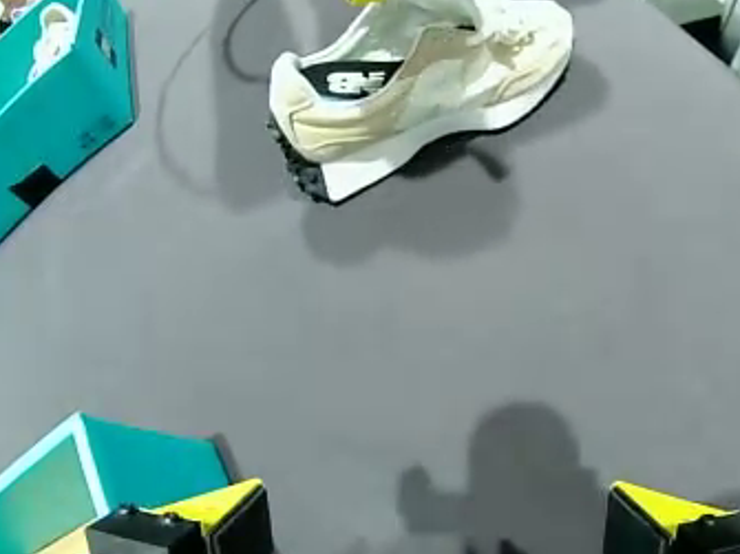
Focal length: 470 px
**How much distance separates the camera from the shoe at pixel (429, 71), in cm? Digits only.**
31.3

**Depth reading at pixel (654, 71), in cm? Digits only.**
37.8

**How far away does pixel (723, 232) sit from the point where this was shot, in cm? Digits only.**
30.0

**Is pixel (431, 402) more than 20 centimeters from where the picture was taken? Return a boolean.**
true

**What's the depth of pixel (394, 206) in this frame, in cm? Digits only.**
37.1

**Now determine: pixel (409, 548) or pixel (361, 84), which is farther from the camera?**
pixel (361, 84)

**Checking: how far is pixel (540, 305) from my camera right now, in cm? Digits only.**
31.2

